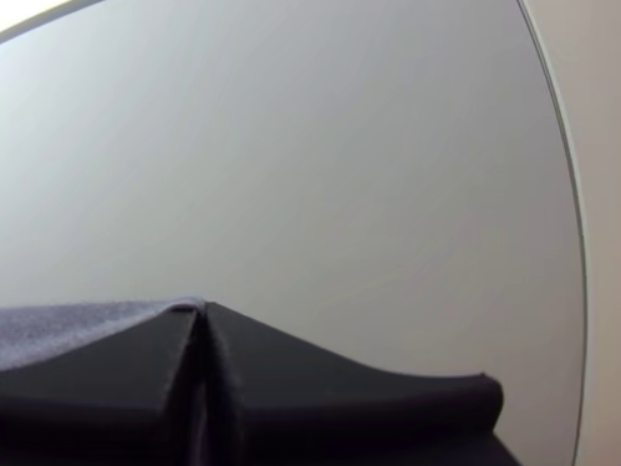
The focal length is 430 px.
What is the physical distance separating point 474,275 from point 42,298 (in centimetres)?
84.4

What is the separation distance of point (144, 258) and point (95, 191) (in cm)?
16.5

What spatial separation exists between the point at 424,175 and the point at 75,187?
66.1cm

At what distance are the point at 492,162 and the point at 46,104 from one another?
2.944 feet

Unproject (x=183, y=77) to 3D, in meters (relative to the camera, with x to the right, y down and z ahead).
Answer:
(-0.229, -0.291, 0.737)

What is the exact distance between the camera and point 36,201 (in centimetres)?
73.5

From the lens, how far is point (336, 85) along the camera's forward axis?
744 millimetres

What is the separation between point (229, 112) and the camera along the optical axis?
29.11 inches

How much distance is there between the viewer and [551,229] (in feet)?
2.480

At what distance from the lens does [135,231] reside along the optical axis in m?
0.739

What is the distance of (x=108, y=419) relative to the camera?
3.6 centimetres

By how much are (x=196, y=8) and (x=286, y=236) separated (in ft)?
1.567

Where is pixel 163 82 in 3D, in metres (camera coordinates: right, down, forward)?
(-0.269, -0.284, 0.736)

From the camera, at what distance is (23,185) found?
0.734m

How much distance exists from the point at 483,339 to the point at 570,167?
379mm

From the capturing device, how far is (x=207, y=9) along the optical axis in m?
0.736

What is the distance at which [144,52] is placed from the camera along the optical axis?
0.735 m

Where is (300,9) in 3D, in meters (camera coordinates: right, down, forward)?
(-0.001, -0.423, 0.741)
